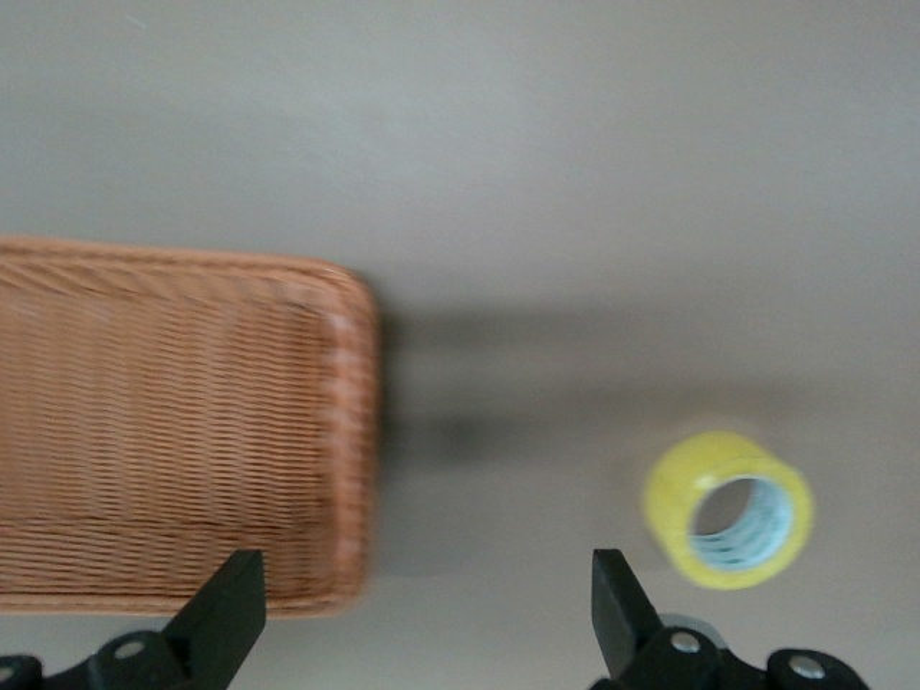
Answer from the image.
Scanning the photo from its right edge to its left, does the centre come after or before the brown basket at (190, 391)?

before

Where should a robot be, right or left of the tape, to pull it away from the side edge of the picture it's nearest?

left

